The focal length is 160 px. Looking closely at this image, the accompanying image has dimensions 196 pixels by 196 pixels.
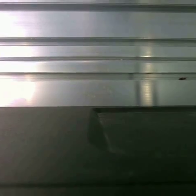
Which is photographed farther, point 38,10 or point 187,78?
point 187,78

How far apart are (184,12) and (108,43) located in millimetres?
95

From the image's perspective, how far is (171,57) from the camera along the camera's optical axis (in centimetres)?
20.0

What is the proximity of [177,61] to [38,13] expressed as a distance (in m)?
0.175

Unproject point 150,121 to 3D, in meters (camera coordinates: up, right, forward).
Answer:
(-0.029, 0.064, 0.197)

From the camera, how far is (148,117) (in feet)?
0.663

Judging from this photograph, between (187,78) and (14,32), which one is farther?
(187,78)

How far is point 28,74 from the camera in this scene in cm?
19.7

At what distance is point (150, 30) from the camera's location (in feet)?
0.630

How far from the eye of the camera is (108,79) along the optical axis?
205 mm

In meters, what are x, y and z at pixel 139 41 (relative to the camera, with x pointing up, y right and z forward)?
(0.069, 0.051, 0.197)

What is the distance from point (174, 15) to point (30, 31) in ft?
0.555

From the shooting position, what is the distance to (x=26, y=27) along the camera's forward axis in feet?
0.605

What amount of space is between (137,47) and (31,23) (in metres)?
0.128

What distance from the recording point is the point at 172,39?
19.3 cm

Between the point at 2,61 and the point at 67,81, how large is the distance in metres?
0.083

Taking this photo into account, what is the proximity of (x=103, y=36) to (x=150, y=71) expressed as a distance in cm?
7.3

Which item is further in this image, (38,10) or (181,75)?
(181,75)

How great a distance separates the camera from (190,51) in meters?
0.198

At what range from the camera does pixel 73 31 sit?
18.9cm

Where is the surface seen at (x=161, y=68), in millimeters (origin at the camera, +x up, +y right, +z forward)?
(36, 79, 203)
